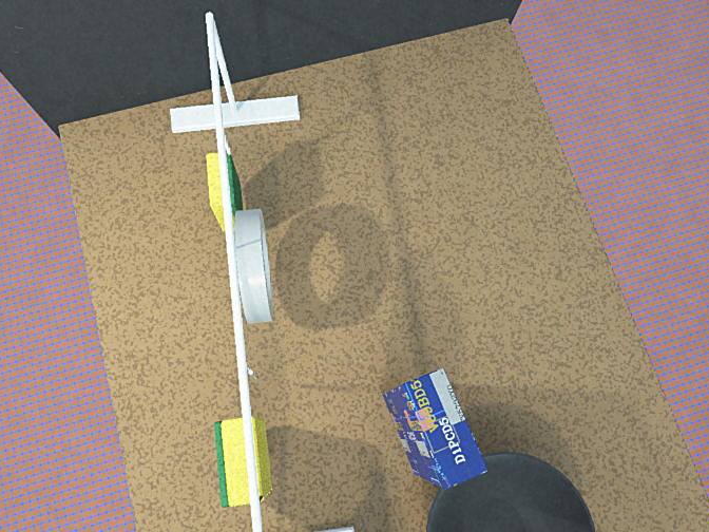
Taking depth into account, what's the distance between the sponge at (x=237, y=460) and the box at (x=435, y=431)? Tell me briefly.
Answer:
That's roughly 6.7 inches.
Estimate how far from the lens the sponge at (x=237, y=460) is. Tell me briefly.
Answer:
It's 20.4 inches away.
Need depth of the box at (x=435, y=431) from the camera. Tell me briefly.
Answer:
Close to 20.3 inches.
